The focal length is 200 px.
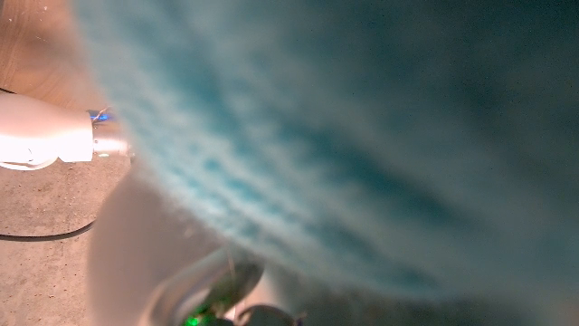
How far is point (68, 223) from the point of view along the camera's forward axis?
752 mm

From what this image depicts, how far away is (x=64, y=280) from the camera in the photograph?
28.72 inches

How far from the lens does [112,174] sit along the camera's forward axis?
0.872 m

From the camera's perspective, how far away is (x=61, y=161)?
752mm

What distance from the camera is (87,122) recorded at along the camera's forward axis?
30.7 cm

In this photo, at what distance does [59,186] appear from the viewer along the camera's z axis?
74.2 cm

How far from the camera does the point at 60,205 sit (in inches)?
29.13

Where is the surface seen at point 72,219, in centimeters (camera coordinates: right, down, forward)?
(-80.6, 17.8, 76.4)

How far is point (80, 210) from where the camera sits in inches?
30.75

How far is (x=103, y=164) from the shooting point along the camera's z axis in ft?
2.793
